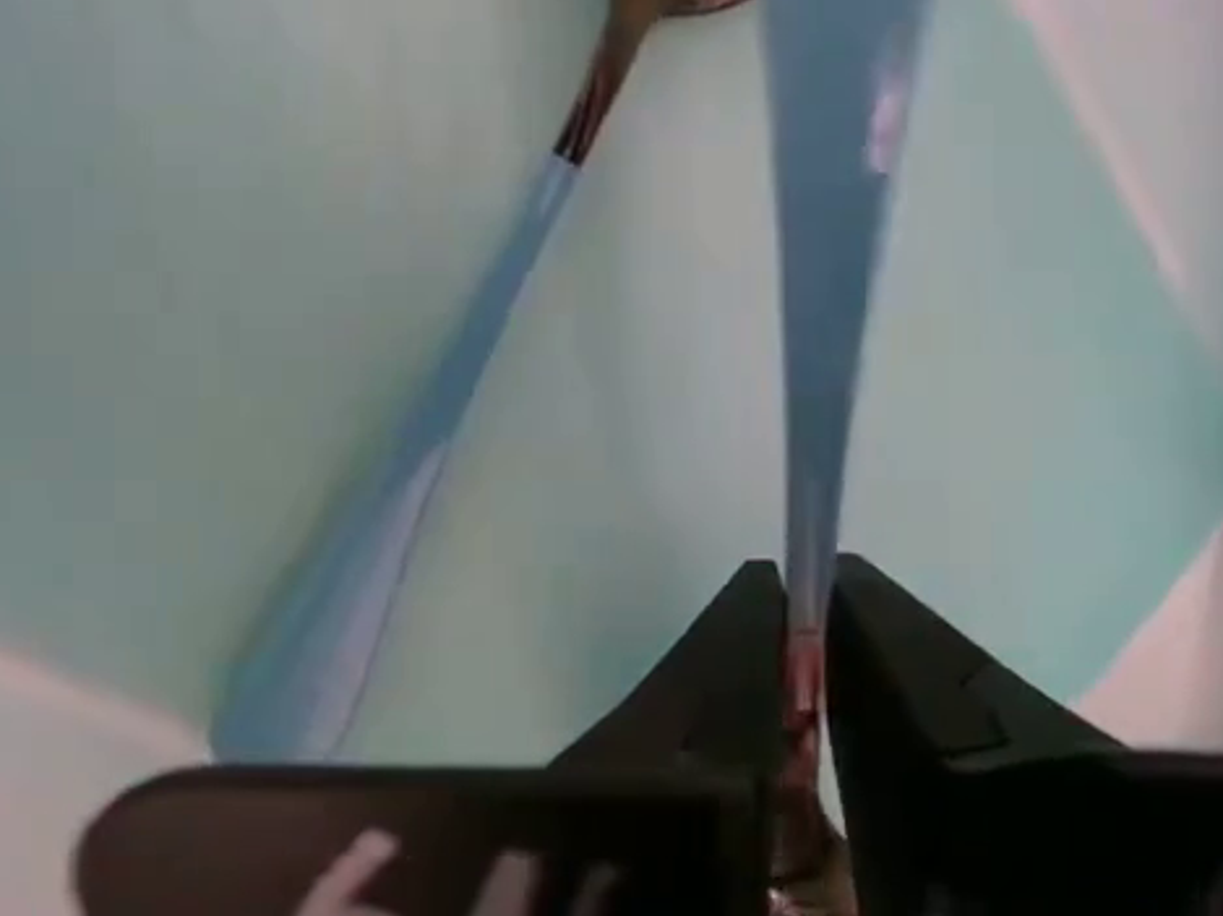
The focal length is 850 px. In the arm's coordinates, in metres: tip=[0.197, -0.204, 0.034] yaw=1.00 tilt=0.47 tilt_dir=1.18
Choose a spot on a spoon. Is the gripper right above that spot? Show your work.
Spoon: at (285, 713)
Spot straight below the gripper: (677, 515)
Gap right in the image ≈ -0.062 m
Gap up in the image ≈ -0.021 m
Image right, in the arm's axes = (cos(yaw), sin(yaw)) = (cos(1.00), sin(1.00)) = (0.540, 0.841)
Image up, in the arm's axes = (-sin(yaw), cos(yaw)) = (-0.841, 0.540)
Move = gap right × image right + gap up × image up = -0.062 × (0.540, 0.841) + (-0.021) × (-0.841, 0.540) = (-0.016, -0.063) m
Goal = tip + move = (0.197, -0.204) + (-0.016, -0.063) = (0.181, -0.267) m
Distance to move = √((-0.016)² + (-0.063)²) = 0.065 m
Lined up (within 0.02 m)? 0.065 ≥ 0.02, so no
